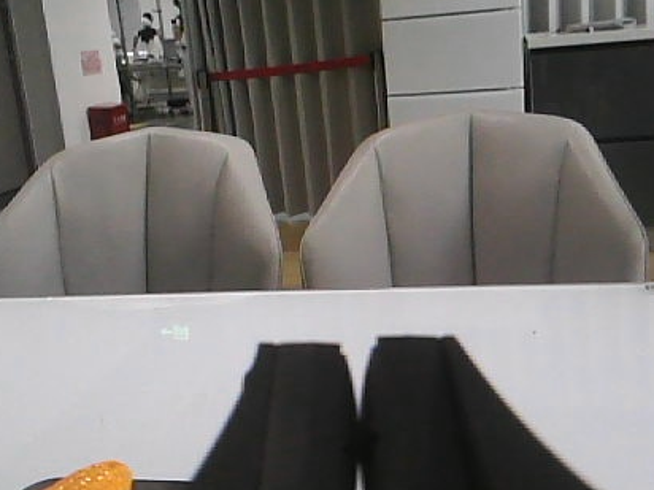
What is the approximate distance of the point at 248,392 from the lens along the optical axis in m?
0.10

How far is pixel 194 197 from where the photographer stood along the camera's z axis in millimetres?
1249

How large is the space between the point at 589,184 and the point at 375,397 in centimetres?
102.5

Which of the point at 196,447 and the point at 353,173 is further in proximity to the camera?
the point at 353,173

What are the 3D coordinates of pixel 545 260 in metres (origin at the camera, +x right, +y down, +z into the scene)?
(0.314, 0.022, 1.124)

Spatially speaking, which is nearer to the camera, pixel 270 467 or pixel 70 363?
pixel 270 467

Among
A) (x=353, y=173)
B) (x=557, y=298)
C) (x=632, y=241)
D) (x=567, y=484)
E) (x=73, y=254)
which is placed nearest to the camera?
(x=567, y=484)

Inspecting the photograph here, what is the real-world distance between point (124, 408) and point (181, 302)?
265mm

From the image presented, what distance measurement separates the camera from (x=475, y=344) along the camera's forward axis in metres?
0.75

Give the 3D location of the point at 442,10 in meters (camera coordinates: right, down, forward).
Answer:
(0.467, -0.953, 3.109)

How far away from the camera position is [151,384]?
73.6 centimetres

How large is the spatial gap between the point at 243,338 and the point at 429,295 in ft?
0.71

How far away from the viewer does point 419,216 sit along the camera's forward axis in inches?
46.72

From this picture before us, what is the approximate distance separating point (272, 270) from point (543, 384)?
0.55 m

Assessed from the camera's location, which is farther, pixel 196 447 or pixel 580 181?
pixel 580 181

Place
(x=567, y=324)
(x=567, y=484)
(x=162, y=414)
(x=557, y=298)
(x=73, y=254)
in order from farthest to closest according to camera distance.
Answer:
(x=73, y=254) → (x=557, y=298) → (x=567, y=324) → (x=162, y=414) → (x=567, y=484)

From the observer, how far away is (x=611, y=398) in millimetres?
628

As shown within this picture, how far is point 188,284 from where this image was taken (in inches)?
49.55

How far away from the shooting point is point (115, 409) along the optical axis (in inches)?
27.45

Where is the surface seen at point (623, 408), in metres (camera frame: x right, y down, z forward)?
(0.228, 0.125, 0.613)

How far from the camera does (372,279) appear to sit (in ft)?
3.85

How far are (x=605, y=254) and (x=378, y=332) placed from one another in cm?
39.2

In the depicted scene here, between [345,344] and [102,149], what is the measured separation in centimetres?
69.7
